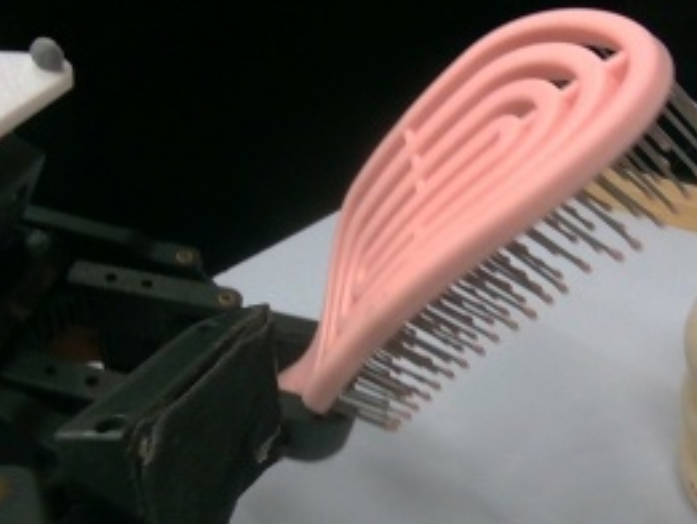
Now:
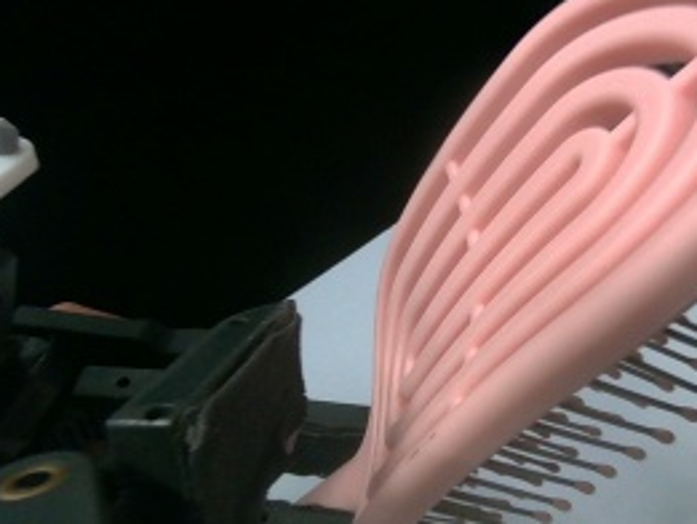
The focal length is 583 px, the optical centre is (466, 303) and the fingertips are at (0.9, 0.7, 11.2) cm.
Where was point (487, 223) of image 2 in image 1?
[431, 175]
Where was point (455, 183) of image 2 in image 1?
[410, 145]
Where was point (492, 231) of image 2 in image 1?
[434, 180]
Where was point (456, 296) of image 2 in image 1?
[403, 224]
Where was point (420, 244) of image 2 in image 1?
[379, 187]
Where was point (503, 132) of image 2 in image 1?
[450, 112]
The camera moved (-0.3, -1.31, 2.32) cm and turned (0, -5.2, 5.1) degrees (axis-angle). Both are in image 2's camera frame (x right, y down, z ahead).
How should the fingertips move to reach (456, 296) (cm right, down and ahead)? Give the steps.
Match in image 1: (403, 224)
Lens distortion: small
Without the rotation = (403, 224) rotated by (0, 5.2, -5.1) degrees = (449, 228)
Shift in y = 228 - 296 = -68 px
Pixels from centre = 228 - 303 = -75 px
Depth = (focal length * move down - pixels from centre * move ahead) / shift = (583 * (-1.31) - (-75) * 2.32) / (-68) = (-763.73 - (-174)) / (-68) = -589.73 / (-68) = 8.7 cm
Right of the camera = (x - centre x) * depth / focal length = (456 - 466) * 8.7 / 583 = -0.1 cm
Down from the camera = (y - centre y) * depth / focal length = (296 - 303) * 8.7 / 583 = -0.1 cm
From the fingertips = (right, down, depth) - fingertips = (-0.1, -0.1, 8.7) - (0.9, 0.7, 11.2) = (-1.0, -0.8, -2.5) cm
Between the fingers? maybe
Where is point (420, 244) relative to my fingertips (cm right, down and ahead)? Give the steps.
Match in image 1: (379, 187)
Lens distortion: small
Without the rotation = (379, 187) rotated by (0, 5.2, -5.1) degrees = (423, 194)
Shift in y = 194 - 244 = -50 px
Pixels from centre = 194 - 303 = -109 px
Depth = (focal length * move down - pixels from centre * move ahead) / shift = (583 * (-1.31) - (-109) * 2.32) / (-50) = (-763.73 - (-252.88)) / (-50) = -510.85 / (-50) = 10.2 cm
Right of the camera = (x - centre x) * depth / focal length = (420 - 466) * 10.2 / 583 = -0.8 cm
Down from the camera = (y - centre y) * depth / focal length = (244 - 303) * 10.2 / 583 = -1.0 cm
From the fingertips = (right, down, depth) - fingertips = (-0.8, -1.0, 10.2) - (0.9, 0.7, 11.2) = (-1.7, -1.7, -1.0) cm
Between the fingers? no
